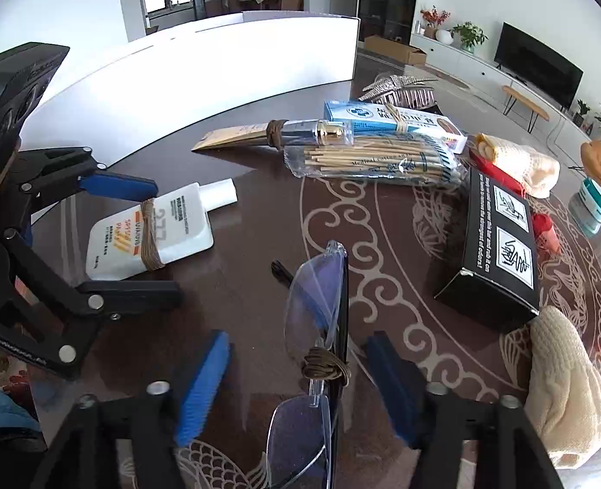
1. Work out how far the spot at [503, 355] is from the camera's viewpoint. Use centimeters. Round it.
approximately 11cm
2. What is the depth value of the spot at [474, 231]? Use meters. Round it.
approximately 0.12m
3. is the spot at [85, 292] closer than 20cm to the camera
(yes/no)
yes
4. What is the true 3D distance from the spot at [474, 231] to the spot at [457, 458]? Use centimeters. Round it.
approximately 12cm
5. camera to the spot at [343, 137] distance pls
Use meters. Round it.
approximately 0.19m
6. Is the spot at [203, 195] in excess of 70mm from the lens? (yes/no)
yes
